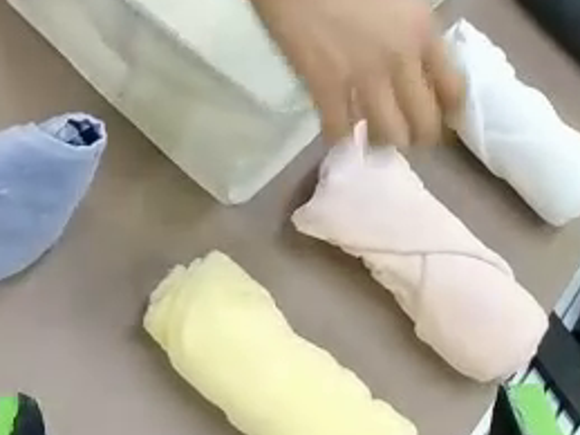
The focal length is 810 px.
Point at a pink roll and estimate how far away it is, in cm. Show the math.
Position in the image: (372, 205)
Edges: (320, 167), (532, 356)
Size in the image = sqrt((532 - 320)^2 + (356 - 167)^2) = 284 px
True size ≈ 22.7 cm
Distance = focal length * true size / size in the image = 810 * 22.7 / 284 = 64.7 cm
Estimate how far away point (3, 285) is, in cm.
57.2
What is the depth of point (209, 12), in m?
0.72
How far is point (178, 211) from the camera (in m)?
0.64
